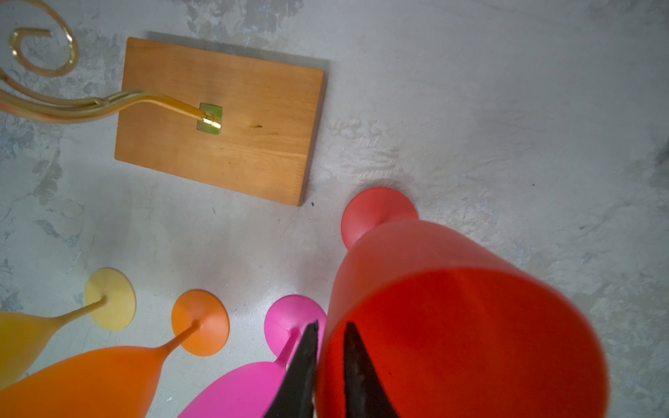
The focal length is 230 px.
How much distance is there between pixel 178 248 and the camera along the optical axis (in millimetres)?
274

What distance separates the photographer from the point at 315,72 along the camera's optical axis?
8.44 inches

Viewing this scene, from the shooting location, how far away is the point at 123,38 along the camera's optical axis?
26.7cm

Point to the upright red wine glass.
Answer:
(452, 326)

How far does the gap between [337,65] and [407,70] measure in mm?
67

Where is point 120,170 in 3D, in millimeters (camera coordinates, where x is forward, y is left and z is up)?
(280, 251, 40)

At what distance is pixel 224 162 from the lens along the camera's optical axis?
0.236 meters

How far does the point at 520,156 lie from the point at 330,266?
0.664ft

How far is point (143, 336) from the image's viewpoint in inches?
11.48

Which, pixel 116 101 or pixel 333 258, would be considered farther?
pixel 333 258

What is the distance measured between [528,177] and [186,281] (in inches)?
14.51

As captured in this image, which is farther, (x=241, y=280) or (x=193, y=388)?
(x=193, y=388)

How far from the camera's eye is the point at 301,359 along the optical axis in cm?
7.4

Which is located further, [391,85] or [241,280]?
[241,280]

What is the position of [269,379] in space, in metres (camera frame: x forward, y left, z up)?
(0.154, 0.041, -0.106)

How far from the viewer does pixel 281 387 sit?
0.065 m

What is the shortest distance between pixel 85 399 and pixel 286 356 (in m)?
0.134

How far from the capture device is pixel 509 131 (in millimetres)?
211
